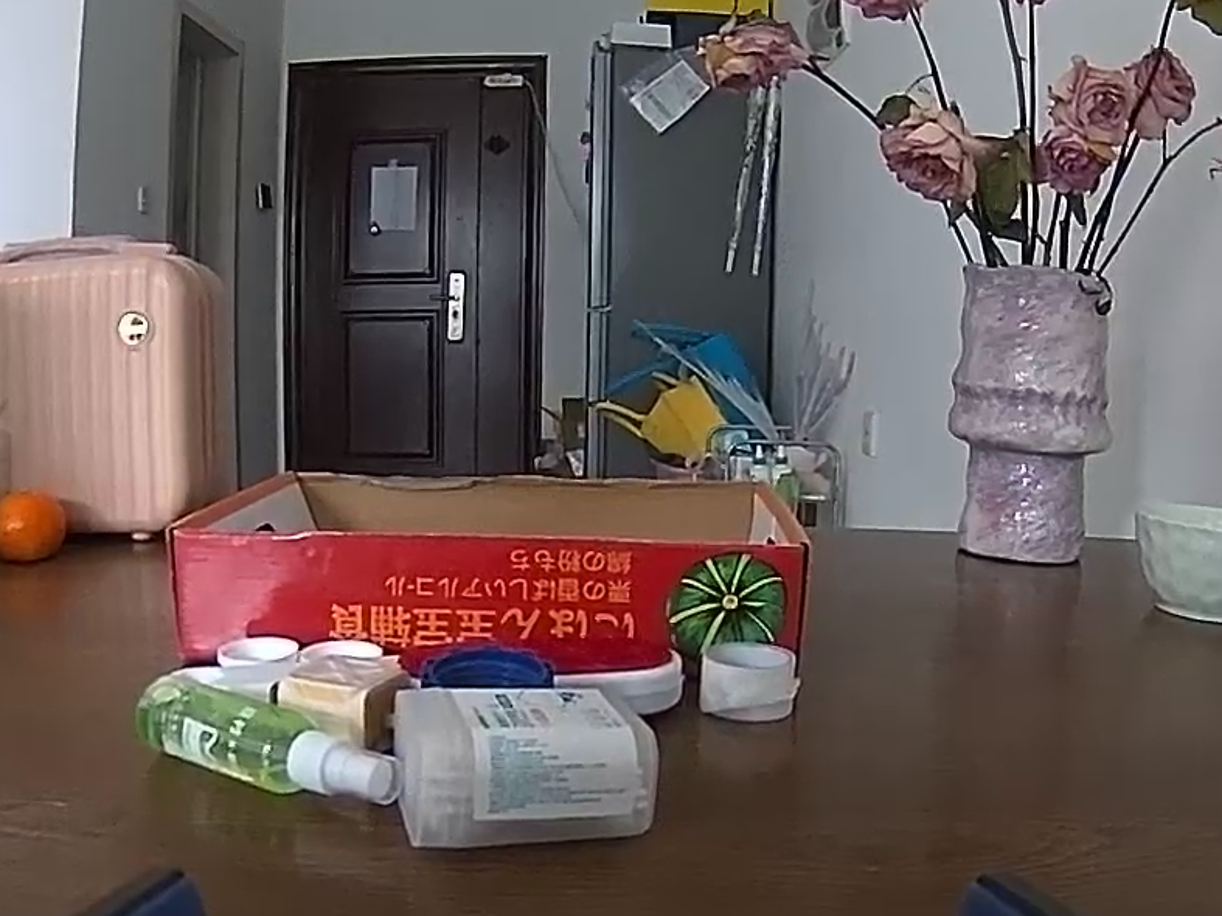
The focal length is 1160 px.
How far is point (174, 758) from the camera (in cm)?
45.1
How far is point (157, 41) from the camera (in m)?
3.24
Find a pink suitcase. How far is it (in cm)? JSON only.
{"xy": [95, 339], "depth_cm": 84.4}
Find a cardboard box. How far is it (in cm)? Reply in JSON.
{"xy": [595, 576], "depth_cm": 55.6}
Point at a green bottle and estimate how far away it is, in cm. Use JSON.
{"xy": [224, 732], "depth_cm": 42.2}
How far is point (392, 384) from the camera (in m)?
5.07
